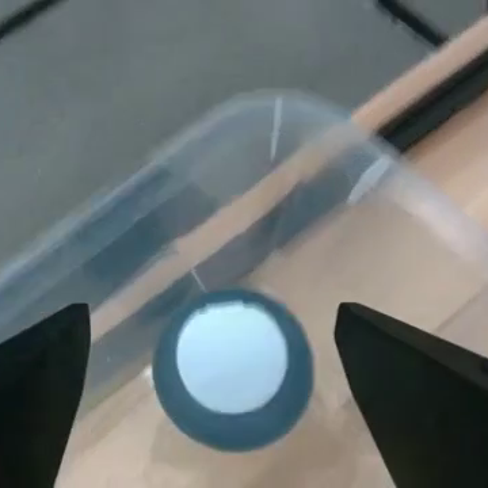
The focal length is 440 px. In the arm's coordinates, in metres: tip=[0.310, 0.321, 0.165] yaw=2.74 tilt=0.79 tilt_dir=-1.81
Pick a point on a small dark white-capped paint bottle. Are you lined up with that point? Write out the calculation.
Small dark white-capped paint bottle: pixel (232, 358)
Spot straight below the gripper: (220, 325)
Gap right in the image ≈ 0.003 m
Gap up in the image ≈ -0.009 m
Image right, in the arm's axes = (cos(yaw), sin(yaw)) = (cos(2.74), sin(2.74)) = (-0.920, 0.391)
Image up, in the arm's axes = (-sin(yaw), cos(yaw)) = (-0.391, -0.920)
Move = gap right * image right + gap up * image up = 0.003 * (-0.920, 0.391) + (-0.009) * (-0.391, -0.920) = (0.001, 0.009) m
New position = tip + move = (0.310, 0.321) + (0.001, 0.009) = (0.311, 0.330) m
Length of the move = sqrt(0.001^2 + 0.009^2) = 0.009 m
Lined up (within 0.02 m)? 0.009 < 0.02, so yes
